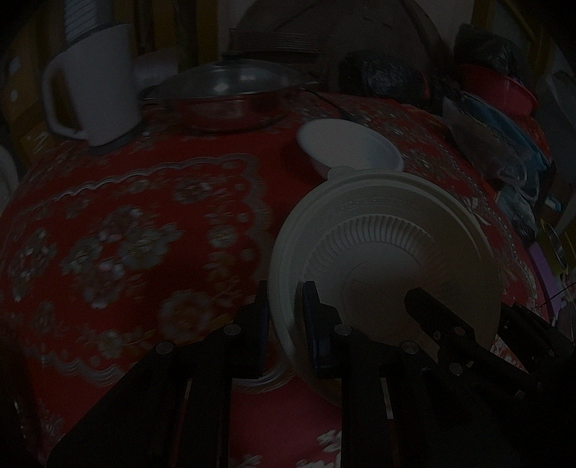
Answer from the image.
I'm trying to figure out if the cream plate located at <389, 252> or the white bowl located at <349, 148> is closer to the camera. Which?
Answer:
The cream plate.
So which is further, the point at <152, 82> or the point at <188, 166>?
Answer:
The point at <152, 82>.
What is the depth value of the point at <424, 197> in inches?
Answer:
5.3 inches.
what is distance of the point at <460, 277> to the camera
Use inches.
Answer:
4.8 inches.
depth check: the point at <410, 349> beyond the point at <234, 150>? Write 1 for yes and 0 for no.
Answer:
0
